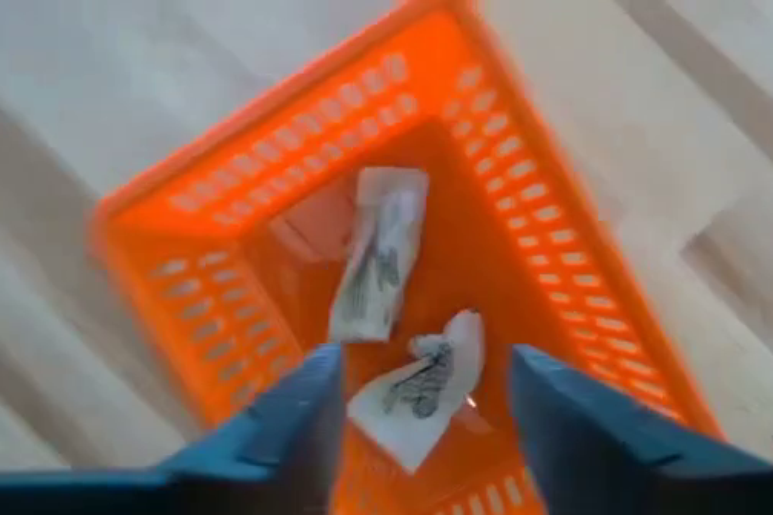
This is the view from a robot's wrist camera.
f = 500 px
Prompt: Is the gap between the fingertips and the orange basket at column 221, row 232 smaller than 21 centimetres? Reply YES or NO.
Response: YES

